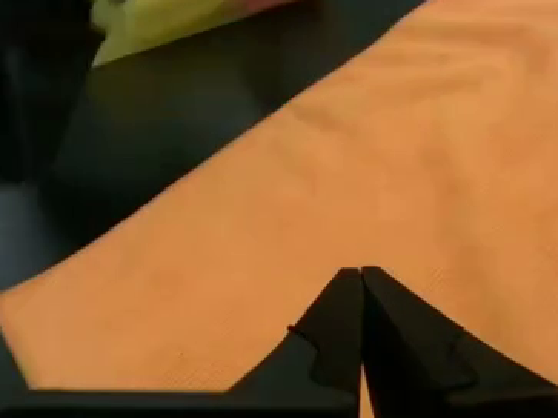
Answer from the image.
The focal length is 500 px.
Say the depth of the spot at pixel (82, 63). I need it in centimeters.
About 27.5 cm.
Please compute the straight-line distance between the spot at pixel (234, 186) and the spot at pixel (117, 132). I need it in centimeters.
About 12.6 cm.
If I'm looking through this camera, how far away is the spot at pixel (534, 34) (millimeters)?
About 288 mm.
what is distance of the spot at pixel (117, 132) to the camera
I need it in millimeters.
About 354 mm.
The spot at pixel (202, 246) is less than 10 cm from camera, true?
No.
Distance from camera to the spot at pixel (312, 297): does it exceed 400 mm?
No.
